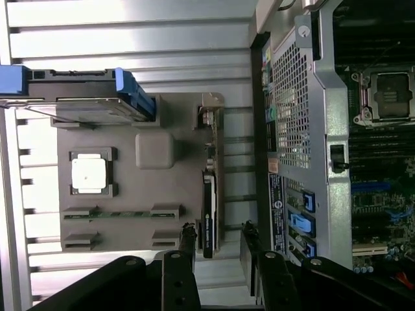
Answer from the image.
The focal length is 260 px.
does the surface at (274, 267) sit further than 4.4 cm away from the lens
yep

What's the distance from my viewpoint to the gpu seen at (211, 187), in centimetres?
approx. 26.3 cm

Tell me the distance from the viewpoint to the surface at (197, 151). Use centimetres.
approx. 33.9 cm

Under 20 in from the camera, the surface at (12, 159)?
yep

